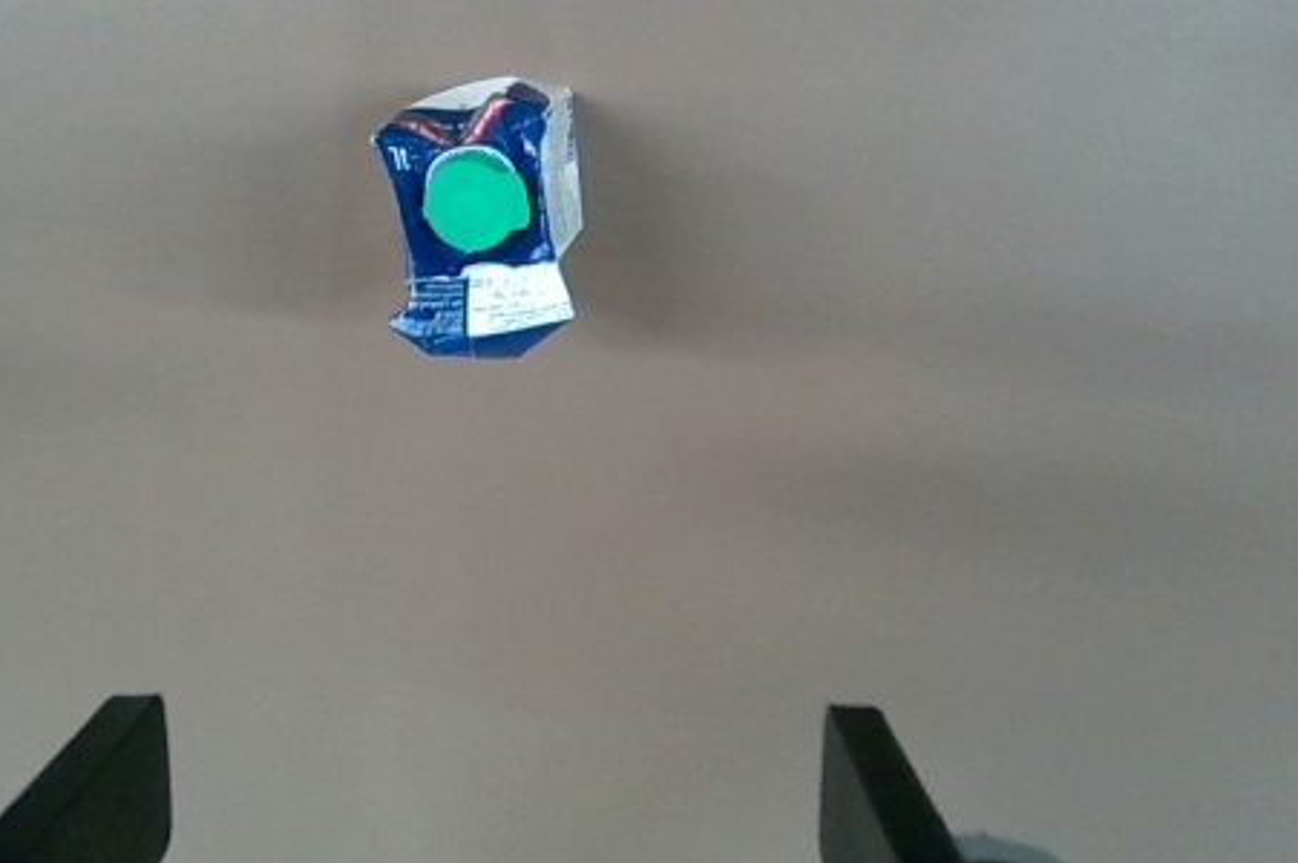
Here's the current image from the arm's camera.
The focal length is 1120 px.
Compared to 2 cm, is the green cap wider?
yes
distance camera the green cap
Report lengths in centimeters.
36.2 cm
